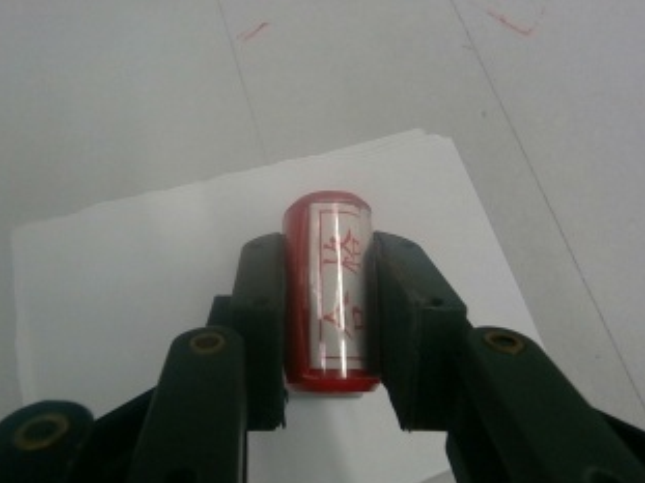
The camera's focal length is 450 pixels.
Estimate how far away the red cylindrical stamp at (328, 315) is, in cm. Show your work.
Physical size ≈ 4.2 cm
Edge pixels: (324, 191), (332, 392)
Size in the image = √((332 - 324)² + (392 - 191)²) = 201 px
Depth = focal length × physical size / size in the image = 450 × 4.2 / 201 = 9.4 cm
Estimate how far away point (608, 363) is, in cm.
14.0
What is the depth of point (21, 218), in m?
0.141
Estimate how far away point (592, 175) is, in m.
0.160
